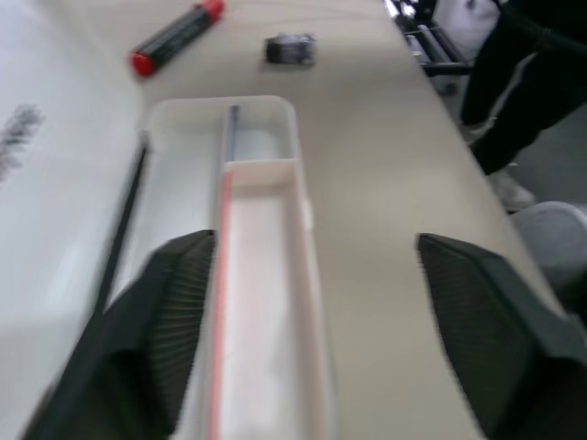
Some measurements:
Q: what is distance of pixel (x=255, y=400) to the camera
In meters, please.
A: Approximately 0.12 m
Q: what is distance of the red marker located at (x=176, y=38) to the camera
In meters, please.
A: Approximately 0.28 m
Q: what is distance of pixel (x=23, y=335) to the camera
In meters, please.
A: Approximately 0.10 m
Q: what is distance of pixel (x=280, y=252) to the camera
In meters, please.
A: Approximately 0.16 m
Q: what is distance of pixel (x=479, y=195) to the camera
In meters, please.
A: Approximately 0.19 m
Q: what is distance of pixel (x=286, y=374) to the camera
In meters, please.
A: Approximately 0.13 m
